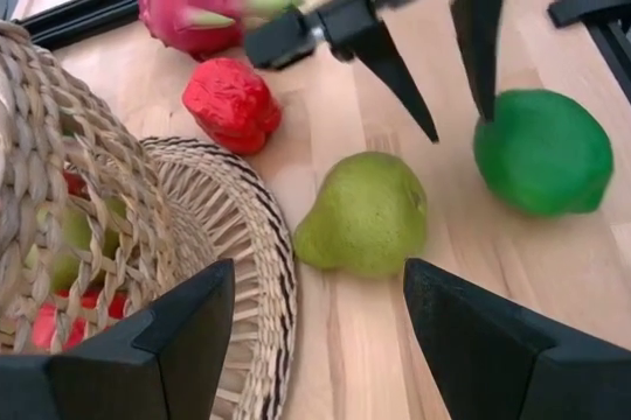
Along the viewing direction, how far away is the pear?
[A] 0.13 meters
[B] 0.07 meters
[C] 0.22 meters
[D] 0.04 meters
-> [C]
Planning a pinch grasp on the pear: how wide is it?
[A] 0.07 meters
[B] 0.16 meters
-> [A]
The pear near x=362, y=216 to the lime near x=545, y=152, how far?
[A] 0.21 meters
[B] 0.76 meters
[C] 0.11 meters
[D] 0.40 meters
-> [C]
